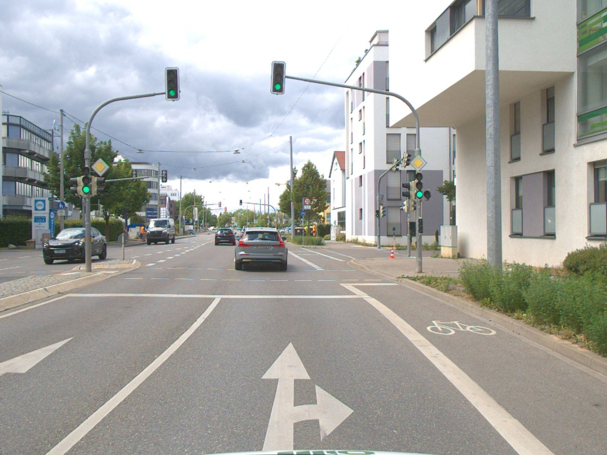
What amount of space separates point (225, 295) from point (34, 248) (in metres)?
36.3

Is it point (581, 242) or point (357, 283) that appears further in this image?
point (581, 242)

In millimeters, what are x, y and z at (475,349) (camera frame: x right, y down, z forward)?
(2219, 1508, 7969)

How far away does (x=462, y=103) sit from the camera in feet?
82.3

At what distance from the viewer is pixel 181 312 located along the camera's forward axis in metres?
11.2

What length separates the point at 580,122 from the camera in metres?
20.4

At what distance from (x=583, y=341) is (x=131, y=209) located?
217 ft

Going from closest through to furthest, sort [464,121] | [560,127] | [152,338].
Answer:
1. [152,338]
2. [560,127]
3. [464,121]

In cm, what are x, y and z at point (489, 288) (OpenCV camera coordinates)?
(340, 107, 1124)

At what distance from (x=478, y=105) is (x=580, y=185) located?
6.58 metres

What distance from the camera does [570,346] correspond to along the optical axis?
301 inches

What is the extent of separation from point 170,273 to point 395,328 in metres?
11.8

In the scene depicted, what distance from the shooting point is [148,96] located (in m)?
19.7

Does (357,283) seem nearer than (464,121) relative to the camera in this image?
Yes

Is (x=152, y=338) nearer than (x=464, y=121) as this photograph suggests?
Yes

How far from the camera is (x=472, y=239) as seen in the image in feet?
96.1

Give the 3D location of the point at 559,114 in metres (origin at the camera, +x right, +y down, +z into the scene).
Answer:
(8.88, -3.73, 21.36)

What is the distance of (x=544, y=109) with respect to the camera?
22.6 metres

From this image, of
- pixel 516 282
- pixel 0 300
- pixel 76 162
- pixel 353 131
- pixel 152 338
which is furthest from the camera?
pixel 353 131

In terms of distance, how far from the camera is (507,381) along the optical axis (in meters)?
6.35

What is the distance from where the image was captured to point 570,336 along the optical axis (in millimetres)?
8062

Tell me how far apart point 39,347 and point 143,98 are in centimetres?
1325

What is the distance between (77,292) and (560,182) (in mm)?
16155
